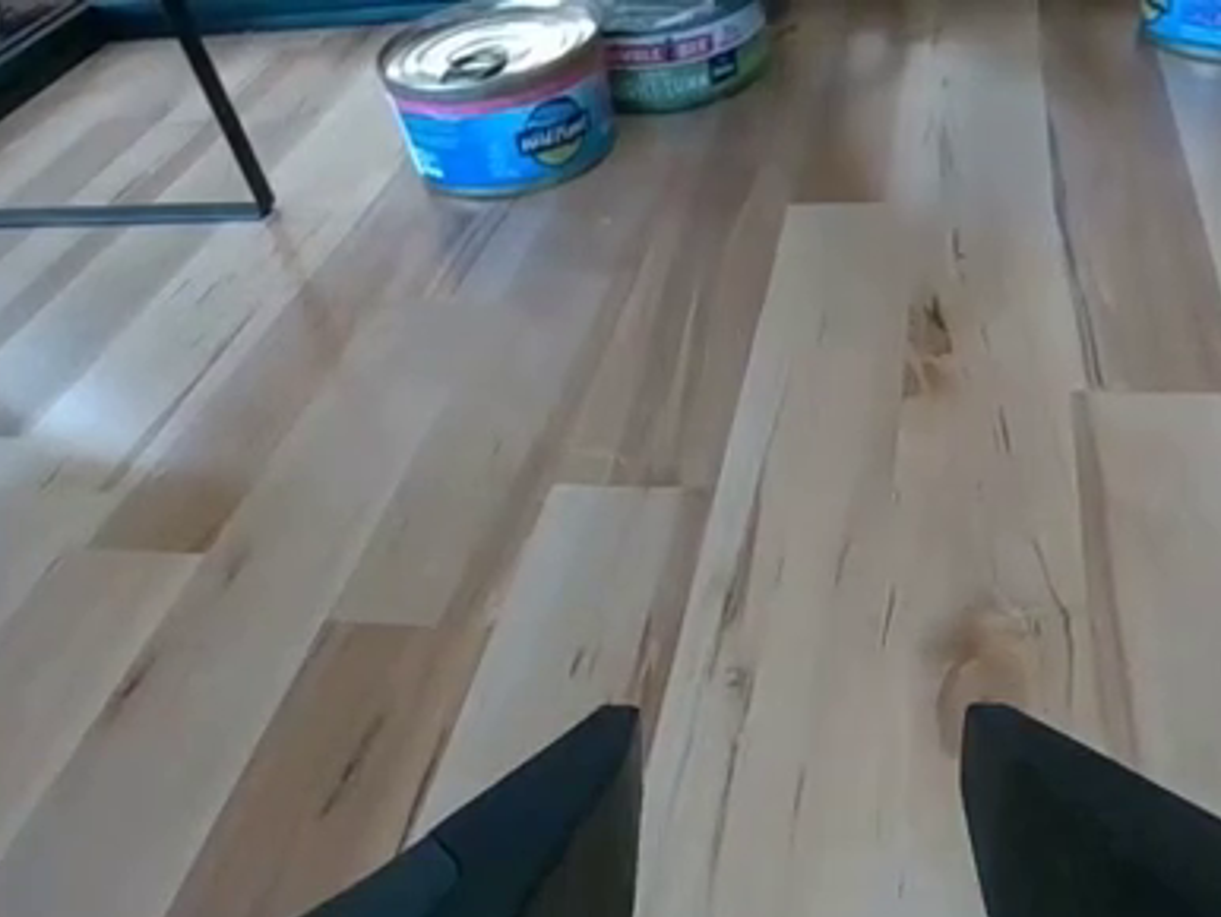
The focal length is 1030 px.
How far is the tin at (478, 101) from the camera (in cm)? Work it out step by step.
Real size ≈ 7.6 cm
Edges: (400, 114), (606, 81)
Apparent size = √((606 - 400)² + (114 - 81)²) = 209 px
Depth = focal length × real size / apparent size = 1030 × 7.6 / 209 = 37.5 cm
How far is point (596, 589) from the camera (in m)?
0.242
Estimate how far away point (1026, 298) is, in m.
0.301
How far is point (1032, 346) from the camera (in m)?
0.285
